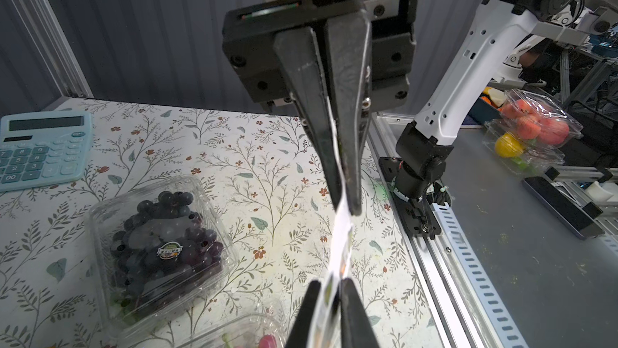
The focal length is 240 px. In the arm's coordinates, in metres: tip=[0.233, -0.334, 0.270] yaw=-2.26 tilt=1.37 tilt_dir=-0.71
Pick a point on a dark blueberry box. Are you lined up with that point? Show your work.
Dark blueberry box: at (161, 249)
Spot straight below the gripper: (329, 289)
Error right in the image ≈ -0.171 m
Error up in the image ≈ 0.109 m
Image right, in the arm's axes = (cos(yaw), sin(yaw)) = (cos(-2.26), sin(-2.26)) = (-0.636, -0.772)
Image up, in the arm's axes = (-sin(yaw), cos(yaw)) = (0.772, -0.636)
Move = error right × image right + error up × image up = -0.171 × (-0.636, -0.772) + 0.109 × (0.772, -0.636) = (0.193, 0.063) m
New position = tip + move = (0.233, -0.334) + (0.193, 0.063) = (0.426, -0.271) m
Length of the move = √(0.193² + 0.063²) = 0.203 m
Lined up (within 0.02 m)? 0.203 ≥ 0.02, so no
